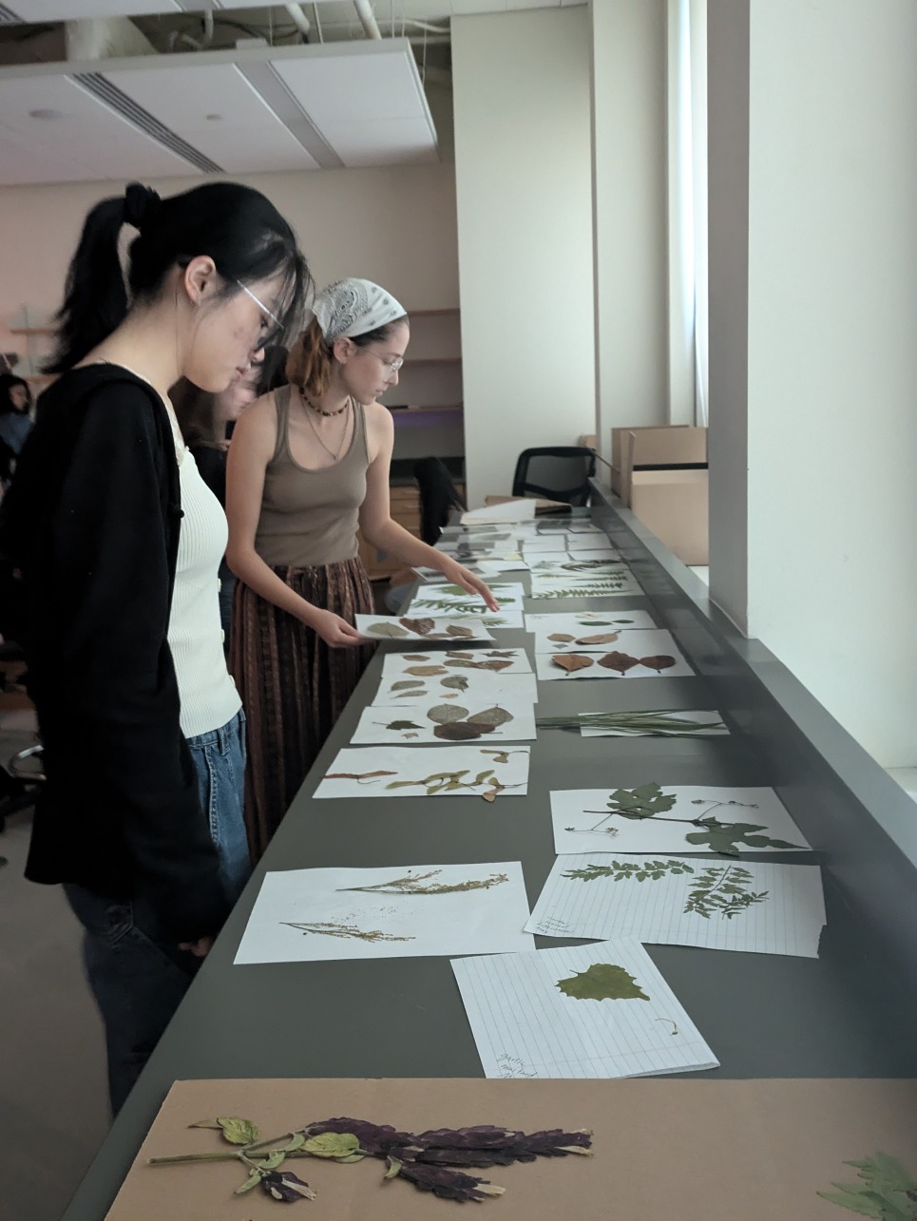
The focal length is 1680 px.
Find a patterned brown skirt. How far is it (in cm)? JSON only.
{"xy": [291, 684], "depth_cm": 323.9}
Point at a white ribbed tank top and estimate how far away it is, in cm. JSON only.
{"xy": [200, 608], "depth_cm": 230.4}
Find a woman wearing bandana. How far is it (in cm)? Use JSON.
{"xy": [314, 539], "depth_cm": 325.2}
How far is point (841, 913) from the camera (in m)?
2.064
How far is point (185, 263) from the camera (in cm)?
219.1
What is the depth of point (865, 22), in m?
2.474
